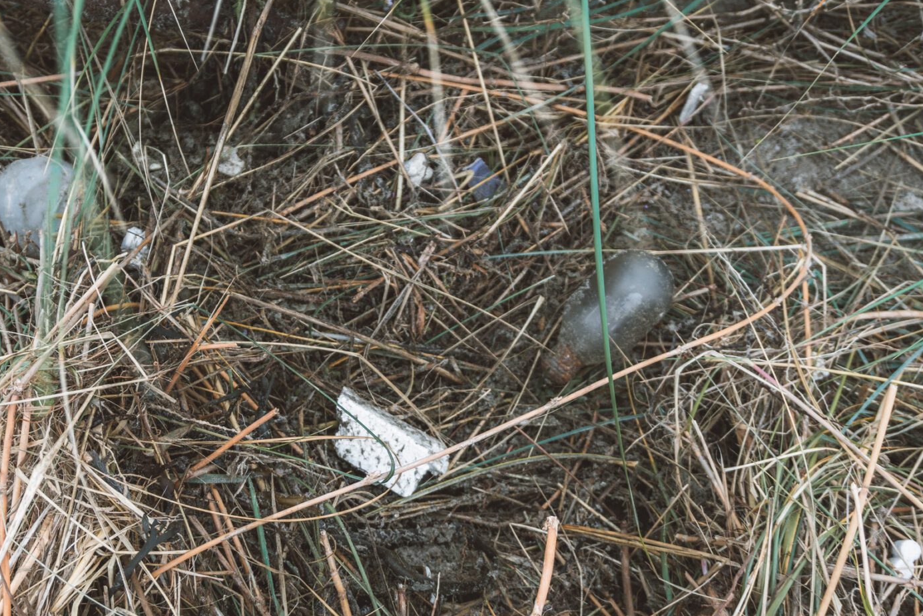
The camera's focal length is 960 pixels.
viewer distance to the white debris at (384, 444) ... 58.1 cm.
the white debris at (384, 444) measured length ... 7.8 cm.
